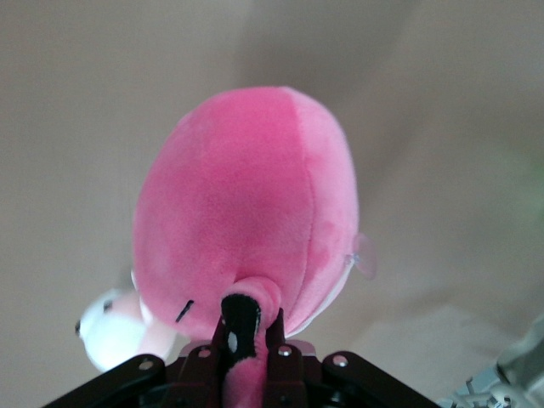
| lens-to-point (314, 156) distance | 16.0 cm. |
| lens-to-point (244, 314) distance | 12.4 cm. |
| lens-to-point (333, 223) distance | 16.1 cm. |
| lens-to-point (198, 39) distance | 36.0 cm. |
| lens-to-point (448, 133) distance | 44.6 cm. |
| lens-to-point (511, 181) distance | 49.5 cm. |
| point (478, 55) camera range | 39.4 cm. |
